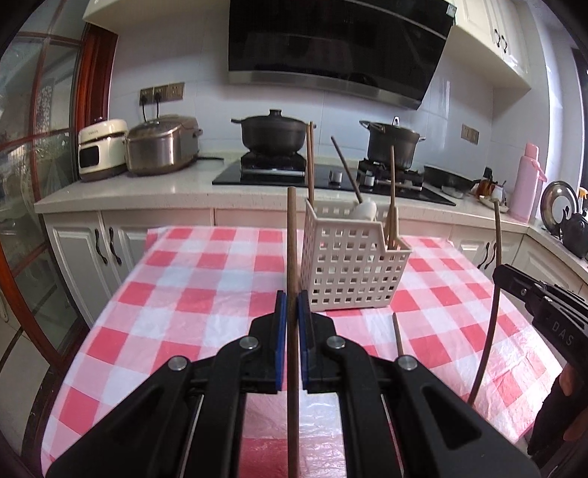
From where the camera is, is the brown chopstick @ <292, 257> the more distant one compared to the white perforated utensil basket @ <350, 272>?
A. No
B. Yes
A
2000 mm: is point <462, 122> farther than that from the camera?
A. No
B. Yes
A
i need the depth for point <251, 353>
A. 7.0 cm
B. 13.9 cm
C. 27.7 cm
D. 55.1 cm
A
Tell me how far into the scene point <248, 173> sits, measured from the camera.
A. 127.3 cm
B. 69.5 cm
B
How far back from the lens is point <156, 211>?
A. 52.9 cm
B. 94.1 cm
A
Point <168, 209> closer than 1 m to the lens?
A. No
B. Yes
B
